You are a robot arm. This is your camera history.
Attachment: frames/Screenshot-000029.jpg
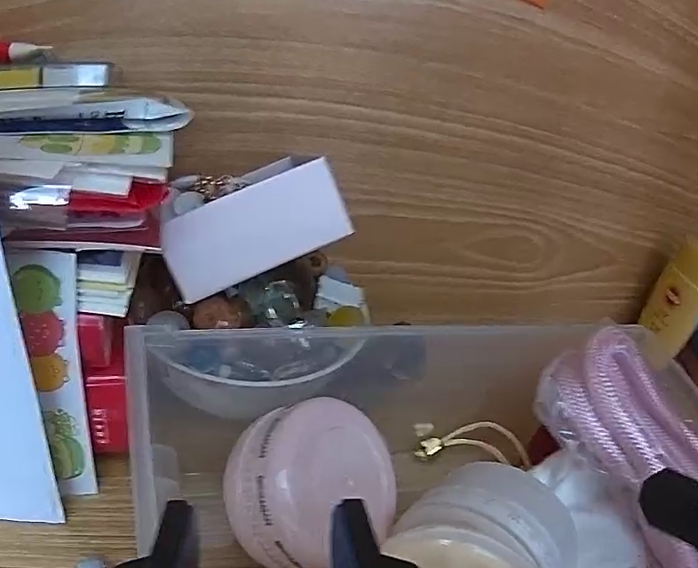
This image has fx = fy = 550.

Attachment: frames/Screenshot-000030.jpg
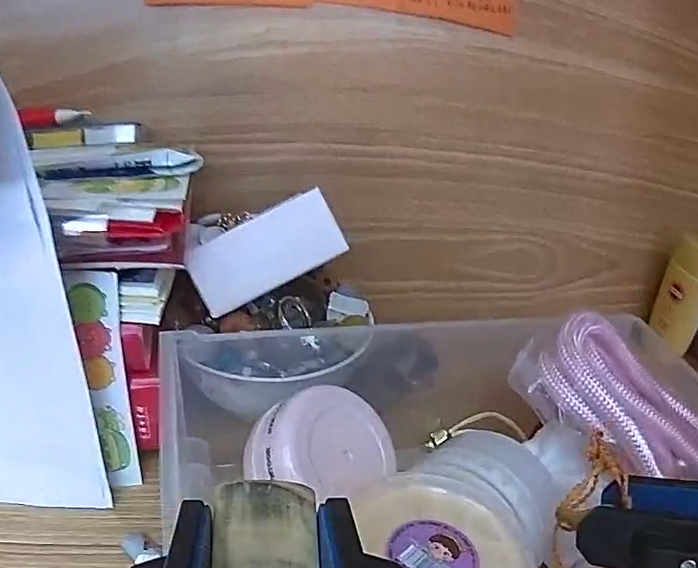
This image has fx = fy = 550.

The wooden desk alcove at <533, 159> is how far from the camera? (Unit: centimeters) 33.8 centimeters.
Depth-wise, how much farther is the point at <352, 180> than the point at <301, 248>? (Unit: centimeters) 7.0 centimeters.
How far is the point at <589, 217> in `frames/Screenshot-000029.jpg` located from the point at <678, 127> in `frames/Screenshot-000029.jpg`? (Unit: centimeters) 9.9 centimeters.
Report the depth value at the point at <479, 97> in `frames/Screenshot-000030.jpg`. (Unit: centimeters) 31.3 centimeters.
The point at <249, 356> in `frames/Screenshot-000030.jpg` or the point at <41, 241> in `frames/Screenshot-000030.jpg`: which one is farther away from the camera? The point at <249, 356> in `frames/Screenshot-000030.jpg`.
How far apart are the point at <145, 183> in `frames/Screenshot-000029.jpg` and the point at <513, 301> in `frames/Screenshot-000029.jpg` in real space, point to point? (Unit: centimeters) 27.5 centimeters.
